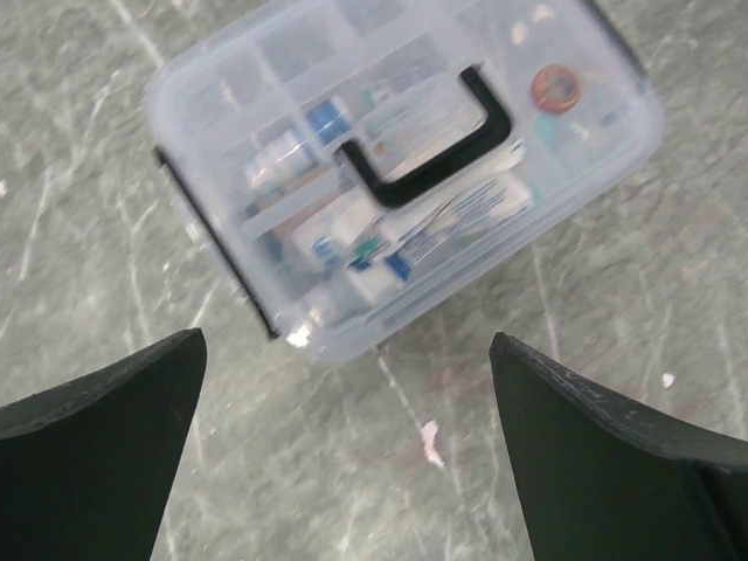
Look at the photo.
**How wide must the gripper open to fit around the small reddish disc?**
0.024 m wide.

